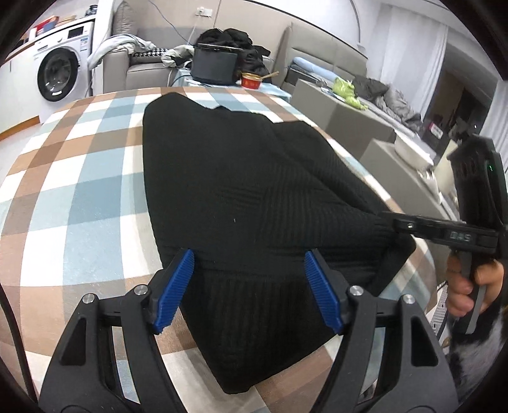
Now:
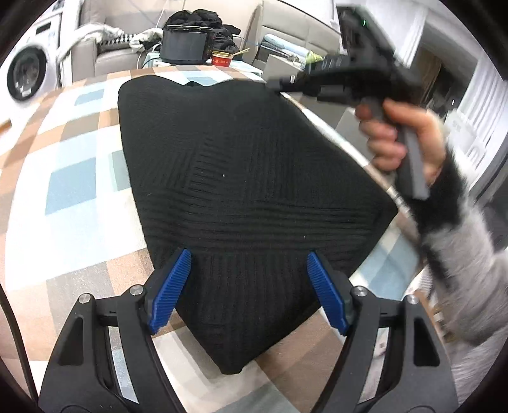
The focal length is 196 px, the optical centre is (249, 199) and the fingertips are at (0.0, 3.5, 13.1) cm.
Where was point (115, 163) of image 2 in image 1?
[136, 185]
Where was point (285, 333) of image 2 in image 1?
[287, 364]
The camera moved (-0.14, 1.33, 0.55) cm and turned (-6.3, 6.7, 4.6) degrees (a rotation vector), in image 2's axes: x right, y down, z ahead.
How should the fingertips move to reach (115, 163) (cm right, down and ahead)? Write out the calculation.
Match in image 1: (136, 185)
Lens distortion: too large to triangulate
Depth by eye: about 18.8 cm
Right of the camera: about -15.7 cm
Down from the camera: about -4.2 cm
Offset = (right, down, depth) - fingertips = (-15.7, -4.2, 18.8) - (0.0, 3.5, 13.1) = (-15.7, -7.7, 5.7) cm
Between the fingers? no
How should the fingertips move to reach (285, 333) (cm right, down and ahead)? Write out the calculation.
Match in image 1: (287, 364)
Lens distortion: too large to triangulate
Depth by eye: about 12.0 cm
Right of the camera: about 2.8 cm
Down from the camera: about 10.1 cm
Offset = (right, down, depth) - fingertips = (2.8, 10.1, 12.0) - (0.0, 3.5, 13.1) = (2.8, 6.6, -1.1) cm
Between the fingers? no
